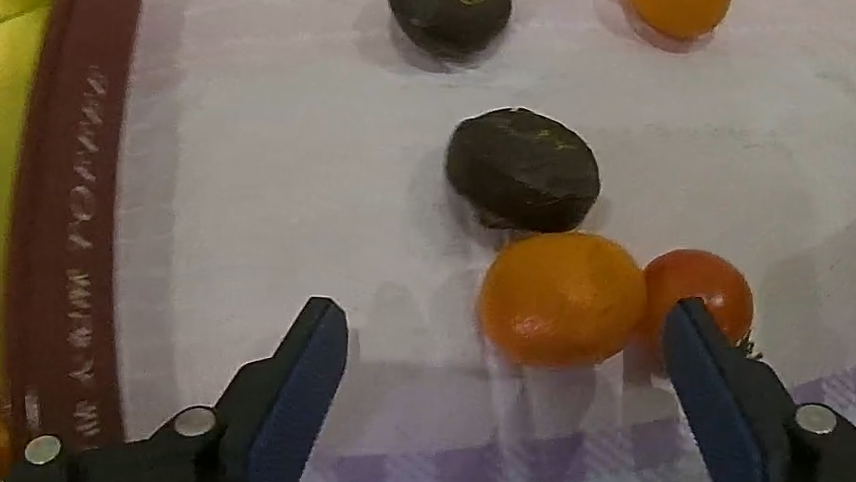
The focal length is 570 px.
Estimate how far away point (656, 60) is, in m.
0.189
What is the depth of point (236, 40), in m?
0.177
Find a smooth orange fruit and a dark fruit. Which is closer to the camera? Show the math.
Smooth orange fruit: pixel (560, 299), depth ≈ 11.5 cm
Dark fruit: pixel (519, 166), depth ≈ 13.7 cm
Compare the depths: 11.5 < 13.7
Closer to the camera: smooth orange fruit
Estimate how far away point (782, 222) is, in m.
0.167
